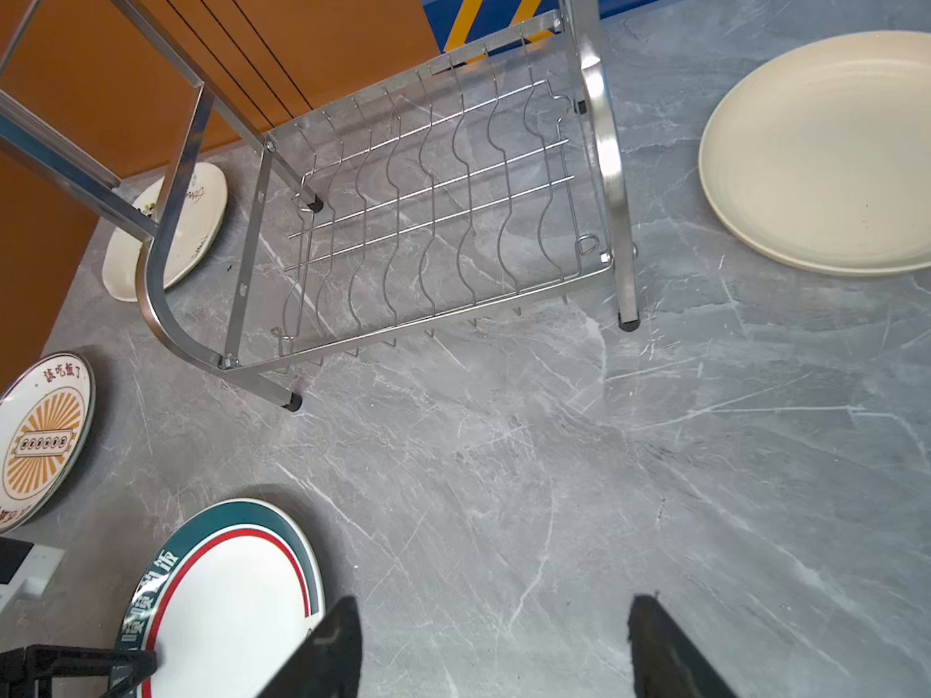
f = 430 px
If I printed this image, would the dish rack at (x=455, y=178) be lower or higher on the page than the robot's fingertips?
In the image, the dish rack at (x=455, y=178) appears higher than the robot's fingertips.
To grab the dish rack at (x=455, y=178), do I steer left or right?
Relative to the end effector, the dish rack at (x=455, y=178) falls on the left.
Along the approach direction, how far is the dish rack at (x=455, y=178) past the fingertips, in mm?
The forward offset of the dish rack at (x=455, y=178) from the gripper's fingertips along the approach axis is 421 millimetres.
